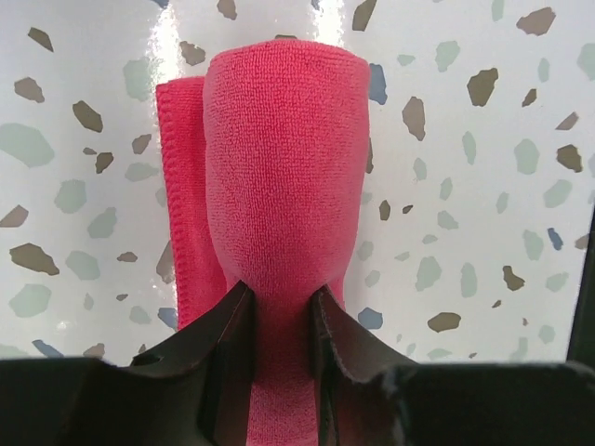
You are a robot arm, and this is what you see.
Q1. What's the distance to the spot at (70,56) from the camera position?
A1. About 5.7 in.

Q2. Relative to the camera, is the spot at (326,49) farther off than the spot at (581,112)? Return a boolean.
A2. False

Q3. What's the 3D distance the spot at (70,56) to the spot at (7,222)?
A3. About 3.0 in.

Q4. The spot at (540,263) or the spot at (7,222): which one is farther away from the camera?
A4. The spot at (540,263).

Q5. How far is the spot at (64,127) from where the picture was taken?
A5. About 5.9 in.

